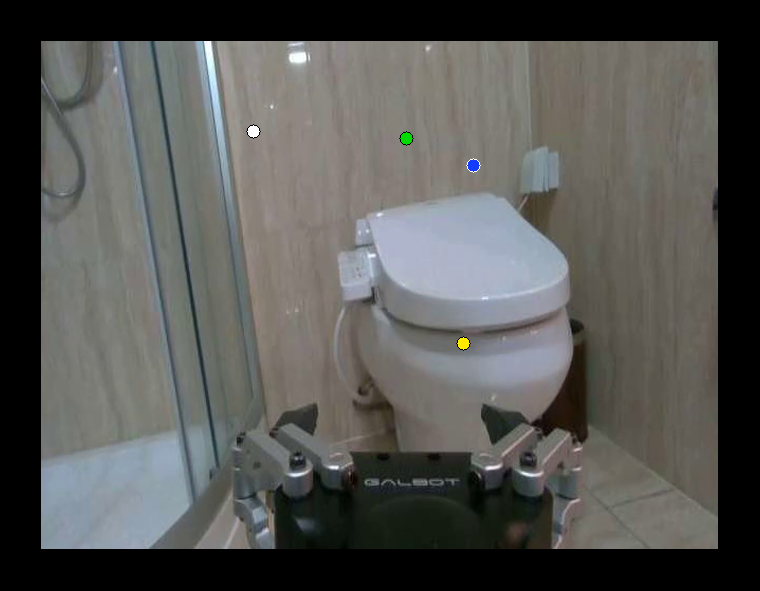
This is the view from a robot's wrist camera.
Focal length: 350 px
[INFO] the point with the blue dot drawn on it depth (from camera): 1076 mm
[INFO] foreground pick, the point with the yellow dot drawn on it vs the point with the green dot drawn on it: The point with the yellow dot drawn on it
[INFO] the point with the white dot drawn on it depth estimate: 979 mm
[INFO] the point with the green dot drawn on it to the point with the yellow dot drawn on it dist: 660 mm
